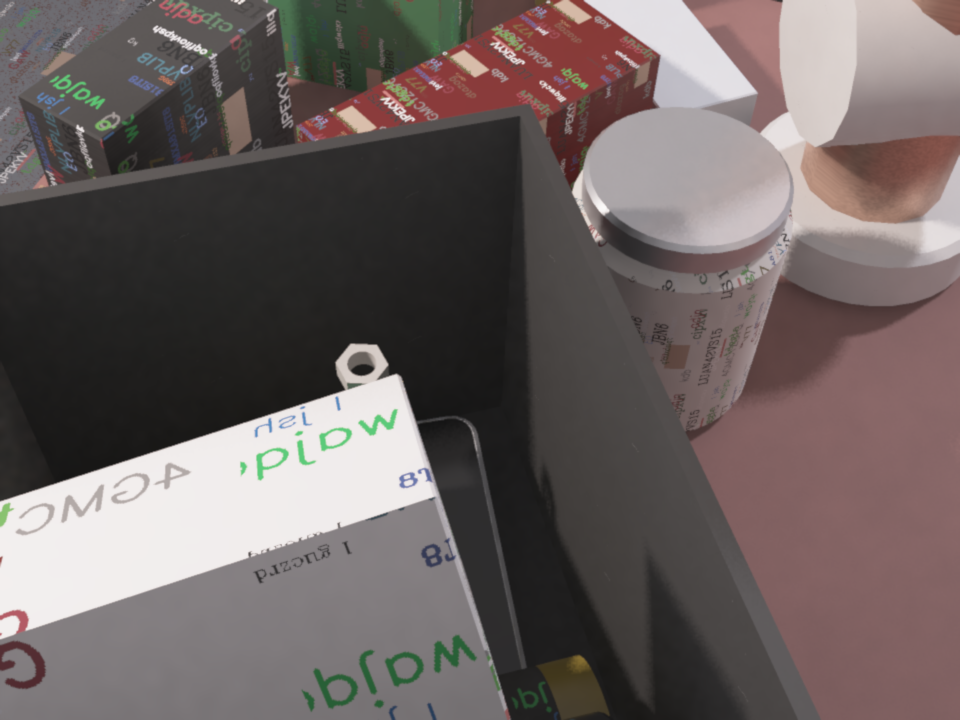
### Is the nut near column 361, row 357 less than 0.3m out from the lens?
No.

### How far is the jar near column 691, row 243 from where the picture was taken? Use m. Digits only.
0.456

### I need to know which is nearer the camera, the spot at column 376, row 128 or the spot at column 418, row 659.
spot at column 418, row 659

